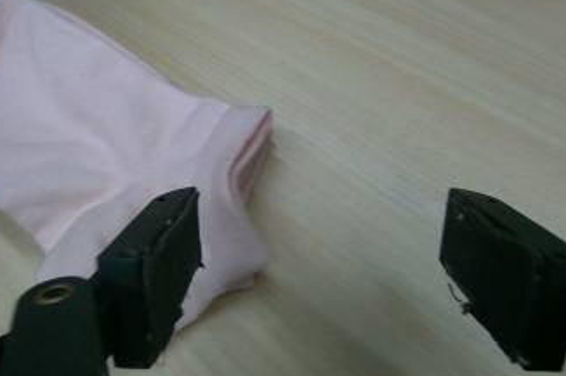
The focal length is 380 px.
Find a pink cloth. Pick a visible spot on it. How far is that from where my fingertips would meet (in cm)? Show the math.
Where the fingertips would meet: pixel (317, 210), depth ≈ 11.2 cm
Pink cloth: pixel (66, 130), depth ≈ 15.5 cm
Forward = object depth − fingertip depth = 15.5 − 11.2 = 4.3 cm
Right of the fingertips ≈ -10.0 cm
Down from the fingertips ≈ -3.0 cm
Straight-line distance = √(forward² + right² + down²) = √(4.3² + (-10.0)² + (-3.0)²) = 11.3 cm
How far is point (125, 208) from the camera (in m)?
0.130
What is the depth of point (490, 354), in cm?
11.4
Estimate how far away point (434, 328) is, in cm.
11.9
